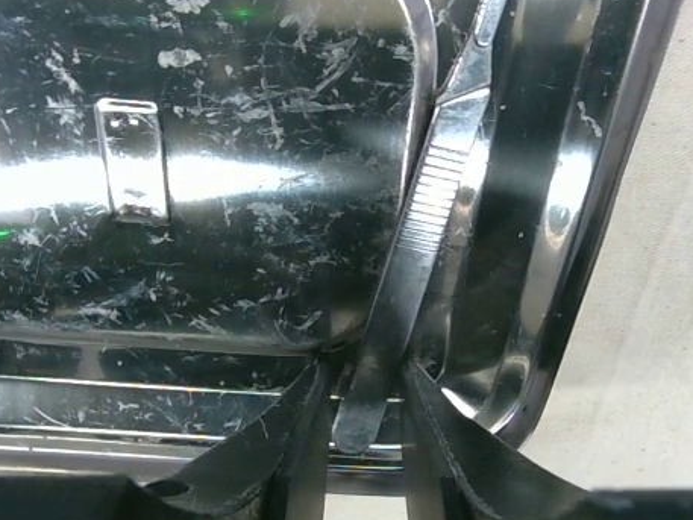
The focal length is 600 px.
> Tell me the distance between the spot at x=241, y=385 and the spot at x=614, y=203. Answer in millimeters. No need to be exact.
I'd say 97 mm.
> Say the depth of the spot at x=266, y=123. Answer in millimeters. No need to be exact.
Depth: 119 mm.
> Which is at a greater distance from the camera, the spot at x=120, y=158 or the spot at x=241, y=385?
The spot at x=241, y=385.
